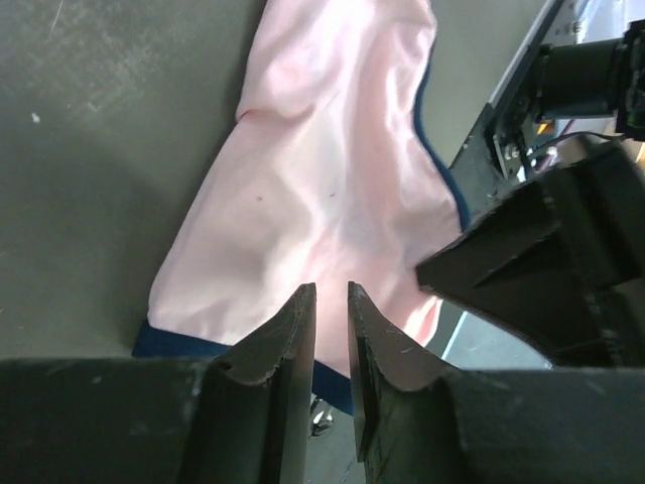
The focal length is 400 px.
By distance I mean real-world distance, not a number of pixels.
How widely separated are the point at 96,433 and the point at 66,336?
12.4 cm

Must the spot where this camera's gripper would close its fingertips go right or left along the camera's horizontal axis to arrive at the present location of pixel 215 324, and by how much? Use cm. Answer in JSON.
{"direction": "left", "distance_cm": 4.6}

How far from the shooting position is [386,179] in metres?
0.207

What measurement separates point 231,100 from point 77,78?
55mm

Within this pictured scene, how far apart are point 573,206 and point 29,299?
176mm

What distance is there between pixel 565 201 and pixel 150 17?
0.499ft

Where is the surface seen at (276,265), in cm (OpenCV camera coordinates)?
(-2.2, 1.0, 17.2)

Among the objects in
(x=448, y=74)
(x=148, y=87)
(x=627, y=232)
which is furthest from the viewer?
(x=448, y=74)

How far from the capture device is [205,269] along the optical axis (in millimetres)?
154

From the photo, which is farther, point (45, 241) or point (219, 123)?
point (219, 123)

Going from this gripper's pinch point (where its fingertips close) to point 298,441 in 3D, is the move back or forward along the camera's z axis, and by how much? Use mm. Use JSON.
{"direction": "back", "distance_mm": 69}

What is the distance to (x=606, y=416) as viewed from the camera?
31 mm

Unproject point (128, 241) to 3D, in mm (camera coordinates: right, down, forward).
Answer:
(-71, 0, 140)

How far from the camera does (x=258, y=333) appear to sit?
96 mm

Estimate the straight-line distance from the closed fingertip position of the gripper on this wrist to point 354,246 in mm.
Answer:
59

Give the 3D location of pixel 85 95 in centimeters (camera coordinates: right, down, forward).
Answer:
(-7.6, -4.6, 12.2)

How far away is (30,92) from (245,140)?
6.9 centimetres

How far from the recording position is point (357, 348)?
8.8 cm

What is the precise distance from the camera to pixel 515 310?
0.498 ft

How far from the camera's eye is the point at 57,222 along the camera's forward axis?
4.88 inches

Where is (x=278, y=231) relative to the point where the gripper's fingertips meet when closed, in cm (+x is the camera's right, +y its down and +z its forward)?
(-2.2, -2.4, 2.1)

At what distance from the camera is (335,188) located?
194 millimetres

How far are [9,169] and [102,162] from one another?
0.97 inches

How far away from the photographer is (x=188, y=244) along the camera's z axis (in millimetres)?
151

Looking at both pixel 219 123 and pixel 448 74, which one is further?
pixel 448 74

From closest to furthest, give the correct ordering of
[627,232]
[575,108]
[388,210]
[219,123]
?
[627,232] < [219,123] < [388,210] < [575,108]
